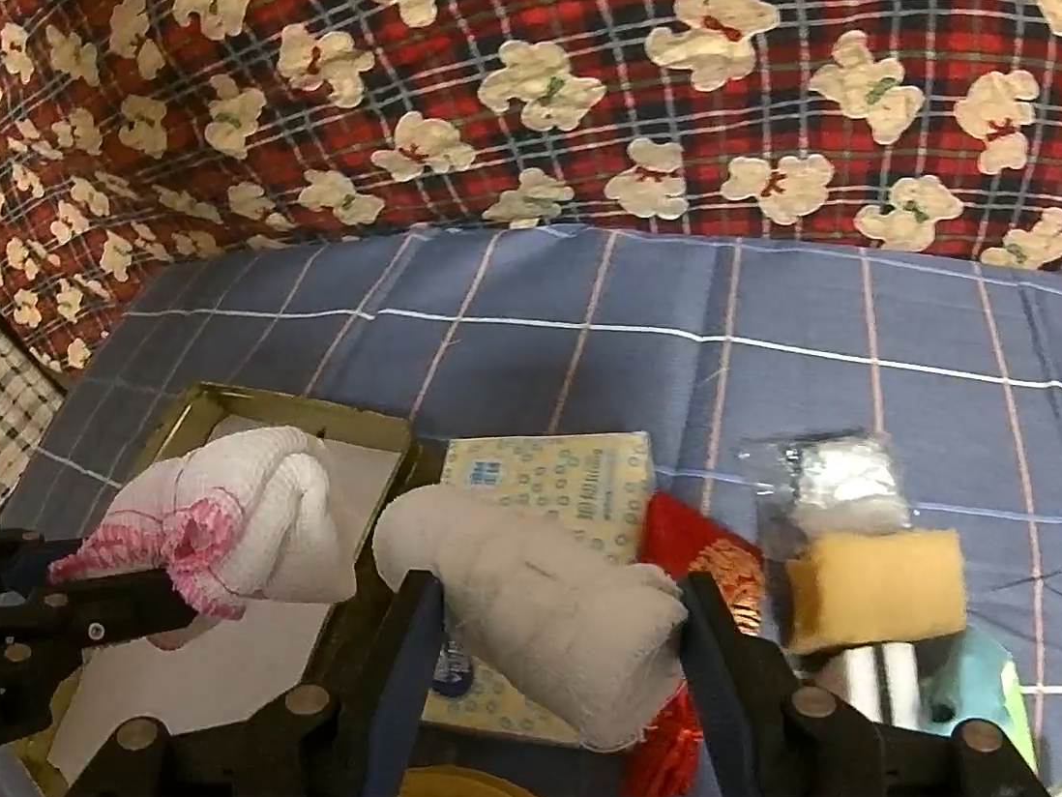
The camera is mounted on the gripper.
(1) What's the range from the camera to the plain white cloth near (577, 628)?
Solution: roughly 10.0 centimeters
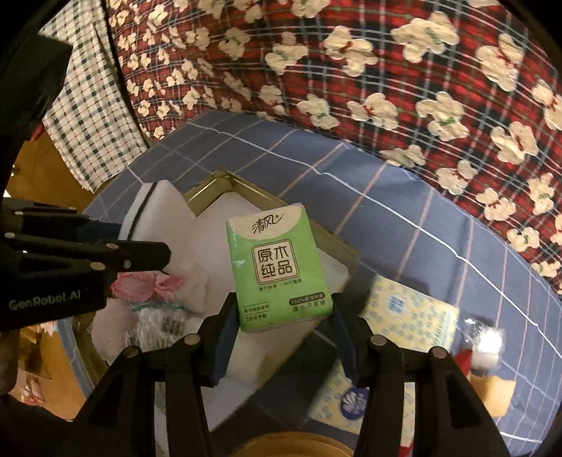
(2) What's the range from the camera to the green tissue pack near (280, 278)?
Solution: roughly 10.9 centimeters
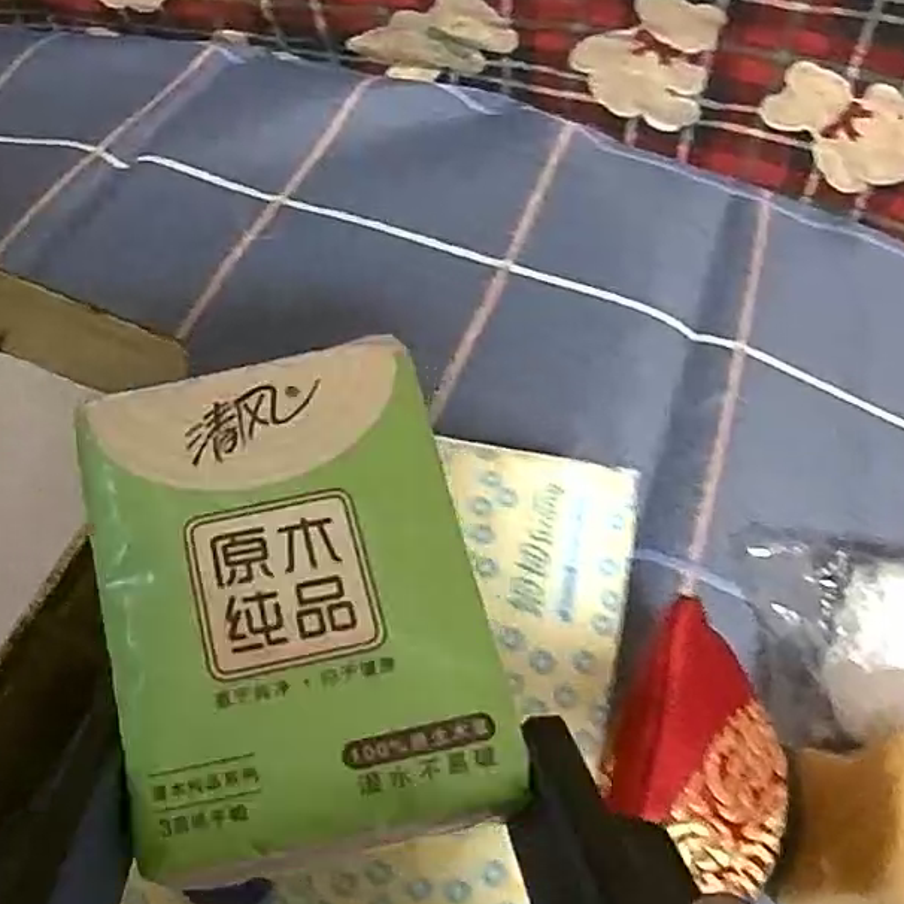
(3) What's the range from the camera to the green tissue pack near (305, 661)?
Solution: roughly 10.9 centimeters
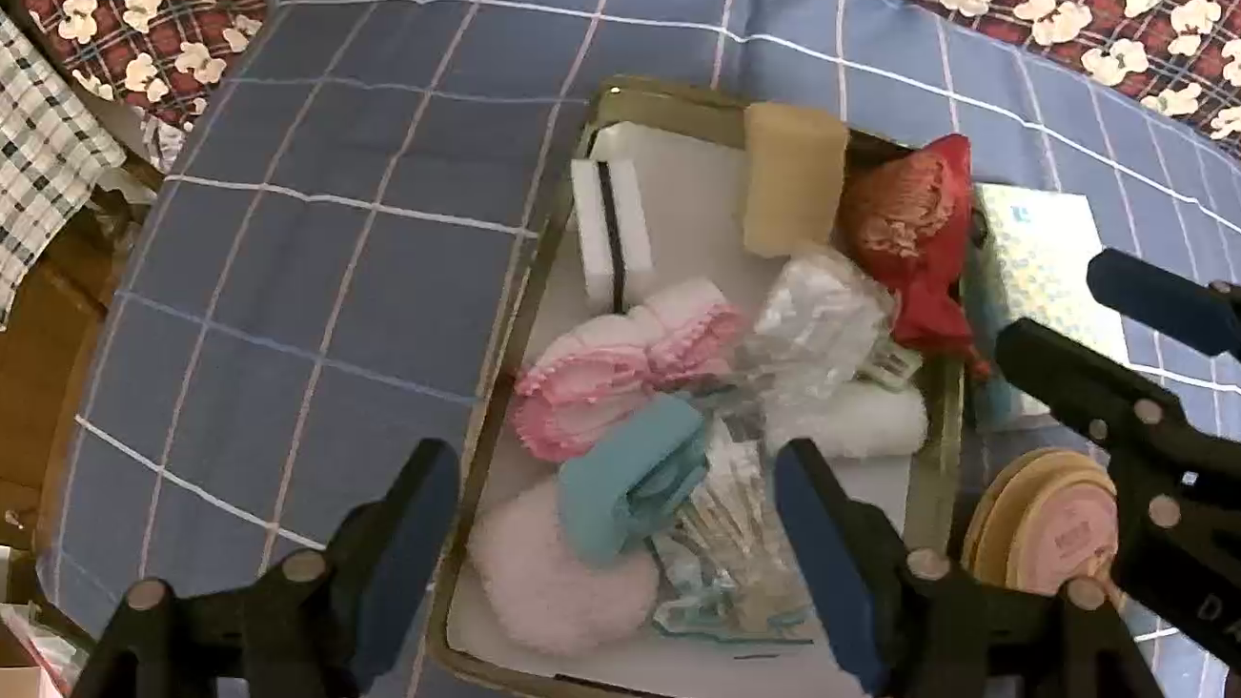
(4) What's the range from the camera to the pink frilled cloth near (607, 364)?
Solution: roughly 22.4 centimeters
